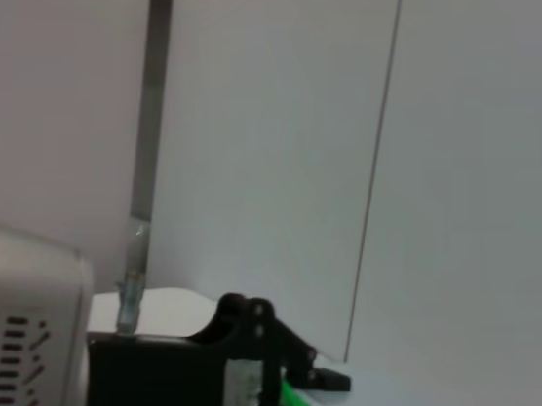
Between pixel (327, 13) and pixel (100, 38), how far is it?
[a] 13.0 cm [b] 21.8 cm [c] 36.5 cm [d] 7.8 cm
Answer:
c
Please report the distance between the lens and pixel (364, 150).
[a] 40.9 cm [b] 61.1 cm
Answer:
b
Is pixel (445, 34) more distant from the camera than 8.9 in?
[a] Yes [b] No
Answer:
a
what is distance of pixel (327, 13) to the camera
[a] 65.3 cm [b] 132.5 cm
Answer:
a
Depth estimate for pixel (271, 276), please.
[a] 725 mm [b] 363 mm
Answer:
a
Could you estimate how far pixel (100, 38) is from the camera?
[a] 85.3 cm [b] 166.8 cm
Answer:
a
